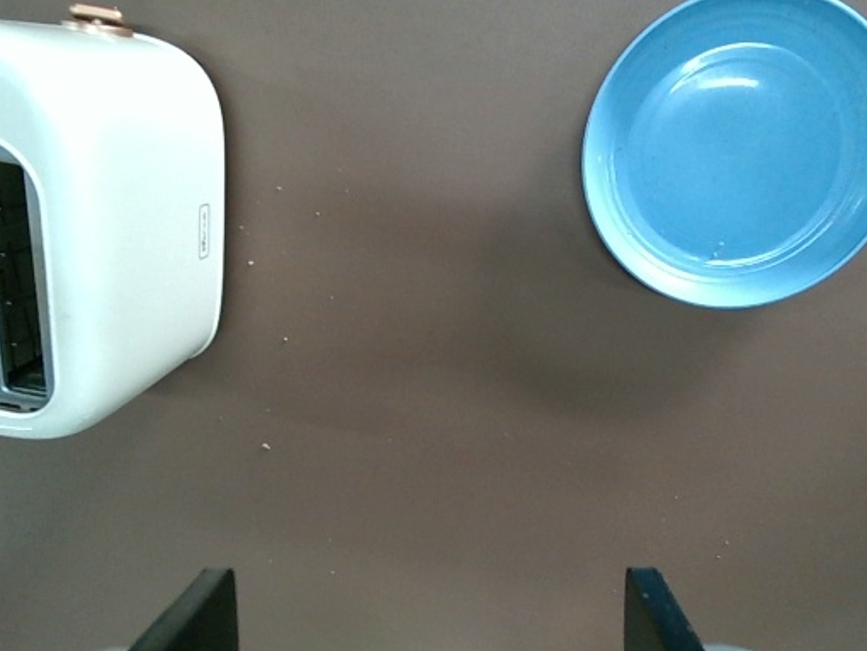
Centering the claw on the white toaster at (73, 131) means moving it 0.18 m to the left and 0.15 m up.
Looking through the camera, the blue plate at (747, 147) is about 0.43 m away.
The fingertips would come level with the white toaster after a forward move of 0.17 m.
Relative to the end effector, the blue plate falls on the right.
